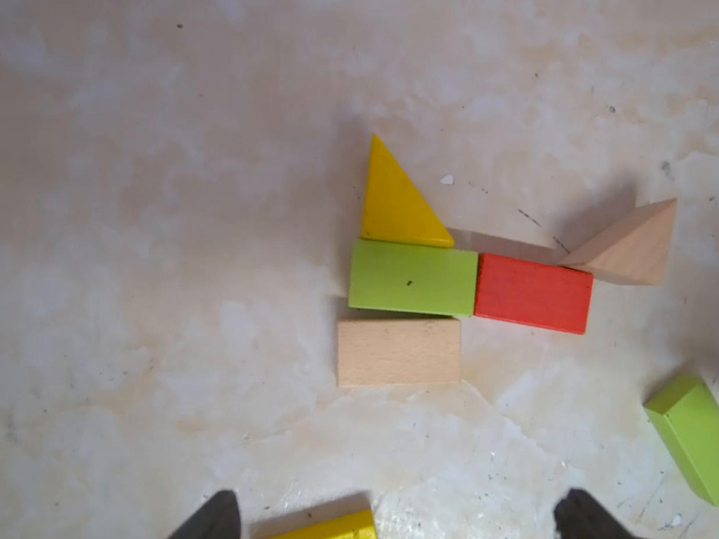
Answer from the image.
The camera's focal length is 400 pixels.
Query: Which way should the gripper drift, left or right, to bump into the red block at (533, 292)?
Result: Right
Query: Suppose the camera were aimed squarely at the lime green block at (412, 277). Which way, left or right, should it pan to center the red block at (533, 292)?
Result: Right
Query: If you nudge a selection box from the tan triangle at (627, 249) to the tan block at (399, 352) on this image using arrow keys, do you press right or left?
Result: Left
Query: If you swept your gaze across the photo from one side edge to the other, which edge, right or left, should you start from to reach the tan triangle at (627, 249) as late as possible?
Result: Left
